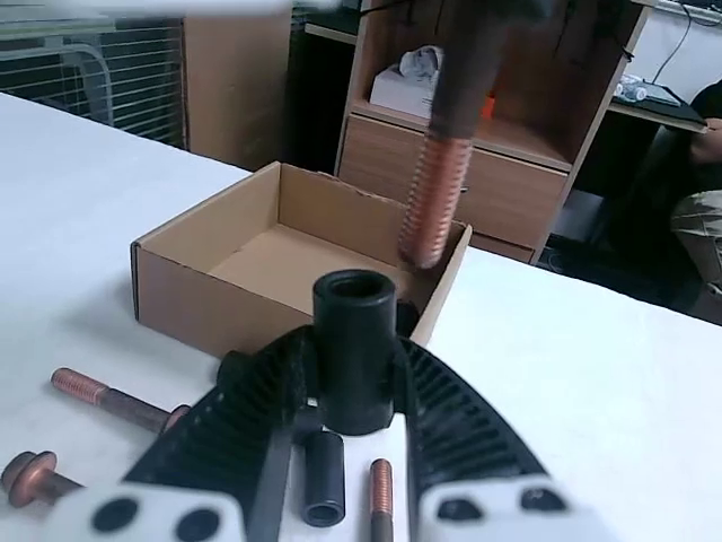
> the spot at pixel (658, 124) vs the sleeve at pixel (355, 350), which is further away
The spot at pixel (658, 124)
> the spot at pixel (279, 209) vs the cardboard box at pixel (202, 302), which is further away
The spot at pixel (279, 209)
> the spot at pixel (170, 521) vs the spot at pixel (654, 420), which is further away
The spot at pixel (654, 420)
